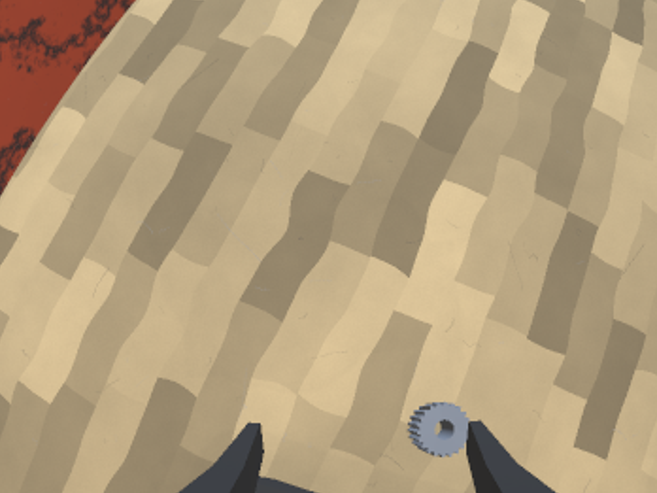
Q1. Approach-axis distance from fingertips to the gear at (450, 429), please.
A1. 0.015 m.

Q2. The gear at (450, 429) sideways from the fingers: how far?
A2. 0.031 m right.

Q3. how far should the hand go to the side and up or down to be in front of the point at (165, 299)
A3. 0.082 m left, 0.032 m up.

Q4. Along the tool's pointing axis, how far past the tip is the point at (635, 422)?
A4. 0.032 m.

